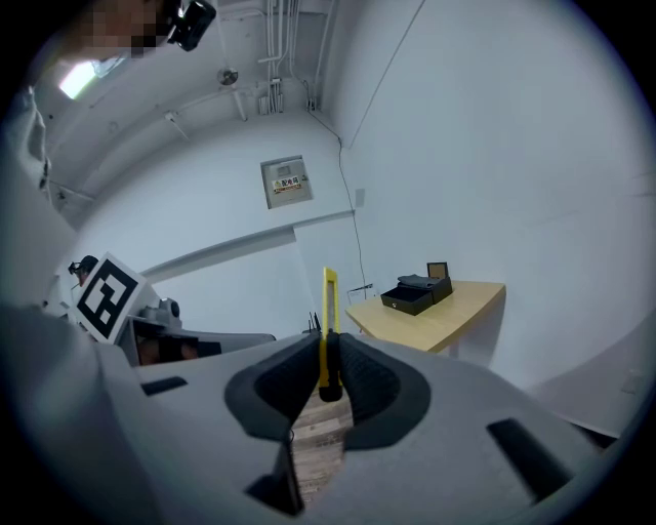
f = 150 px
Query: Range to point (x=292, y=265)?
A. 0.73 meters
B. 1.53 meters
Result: B
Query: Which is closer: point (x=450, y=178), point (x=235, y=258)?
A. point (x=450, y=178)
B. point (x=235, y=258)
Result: A
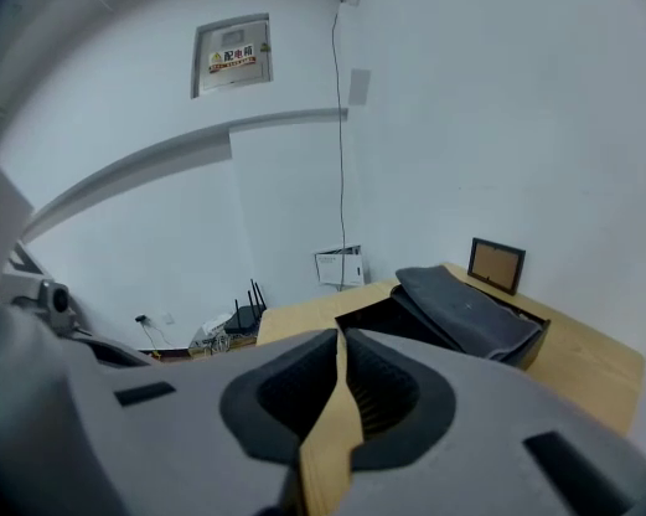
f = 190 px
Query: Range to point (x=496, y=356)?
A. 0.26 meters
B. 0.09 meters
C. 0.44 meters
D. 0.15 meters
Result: D
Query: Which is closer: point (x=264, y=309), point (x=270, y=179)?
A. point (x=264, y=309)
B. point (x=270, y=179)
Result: B
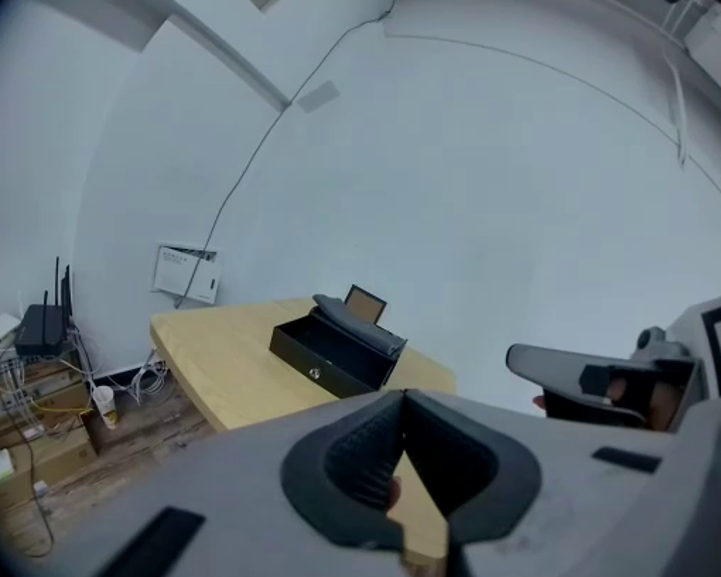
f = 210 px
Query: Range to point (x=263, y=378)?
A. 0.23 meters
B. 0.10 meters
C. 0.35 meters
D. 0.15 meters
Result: C
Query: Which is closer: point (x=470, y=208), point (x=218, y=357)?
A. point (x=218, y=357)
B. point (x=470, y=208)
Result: A
